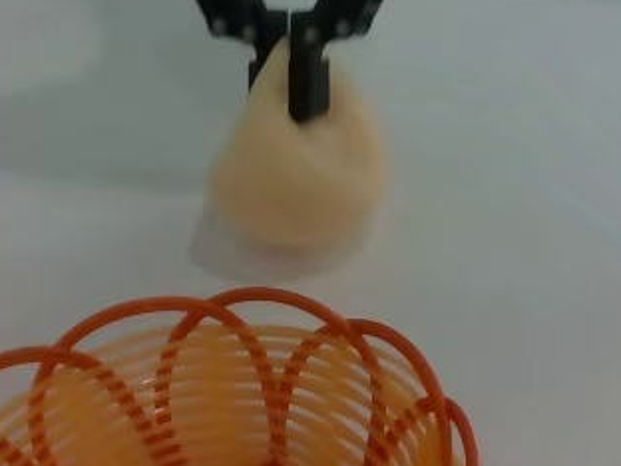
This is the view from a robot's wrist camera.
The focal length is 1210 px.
Given 60 centimetres, is the egg yolk pastry @ x=299, y=176 nearer the camera than that? Reply YES or NO. YES
Given 17 centimetres, is point x=261, y=140 nearer the camera than that? Reply YES or NO. NO
Given 22 centimetres, is point x=462, y=158 nearer the camera than that? Reply YES or NO. NO
Given 20 centimetres, is point x=598, y=118 nearer the camera than that? Reply YES or NO. NO
Given 100 centimetres, is point x=460, y=118 nearer the camera than that? Reply YES or NO. YES
